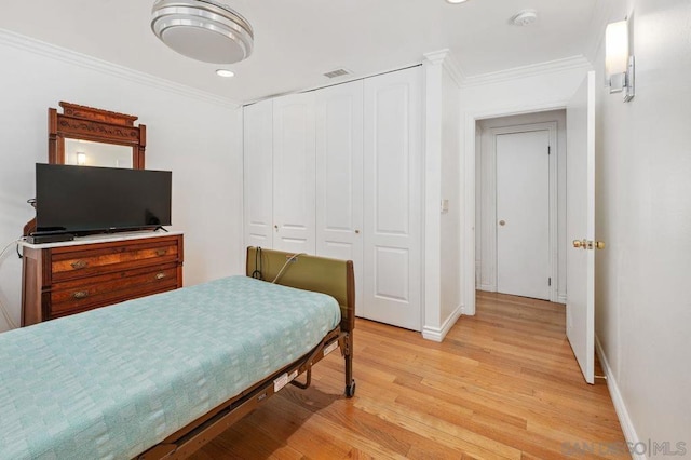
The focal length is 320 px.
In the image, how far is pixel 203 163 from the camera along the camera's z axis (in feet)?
12.8

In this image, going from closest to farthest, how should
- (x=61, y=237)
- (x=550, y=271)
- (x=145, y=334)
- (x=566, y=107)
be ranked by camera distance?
(x=145, y=334) → (x=61, y=237) → (x=566, y=107) → (x=550, y=271)

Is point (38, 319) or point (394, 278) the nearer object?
point (38, 319)

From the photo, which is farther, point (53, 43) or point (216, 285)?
point (53, 43)

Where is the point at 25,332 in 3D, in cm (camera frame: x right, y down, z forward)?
(-138, 44, 137)

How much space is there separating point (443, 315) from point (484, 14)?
2.40m

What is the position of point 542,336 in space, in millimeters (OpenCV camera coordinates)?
(1798, 970, 2893)

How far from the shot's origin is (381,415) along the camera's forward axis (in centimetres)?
184

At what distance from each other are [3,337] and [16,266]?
181cm

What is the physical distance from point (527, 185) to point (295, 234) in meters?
2.98

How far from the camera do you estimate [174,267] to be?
10.0ft

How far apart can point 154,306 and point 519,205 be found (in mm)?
4095

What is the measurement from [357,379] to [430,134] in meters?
2.09

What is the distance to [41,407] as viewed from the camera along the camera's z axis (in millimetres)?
885

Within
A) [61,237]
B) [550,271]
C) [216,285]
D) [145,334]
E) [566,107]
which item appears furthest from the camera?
[550,271]

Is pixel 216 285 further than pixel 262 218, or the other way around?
pixel 262 218

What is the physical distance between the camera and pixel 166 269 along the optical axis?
2.99m

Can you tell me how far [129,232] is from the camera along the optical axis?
308cm

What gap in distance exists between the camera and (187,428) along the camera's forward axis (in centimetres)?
111

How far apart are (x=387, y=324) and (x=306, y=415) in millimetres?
1524

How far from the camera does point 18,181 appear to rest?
8.50ft

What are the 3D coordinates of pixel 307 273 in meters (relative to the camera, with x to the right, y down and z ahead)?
(-0.25, 0.29, 2.11)

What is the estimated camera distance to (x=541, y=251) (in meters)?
3.95
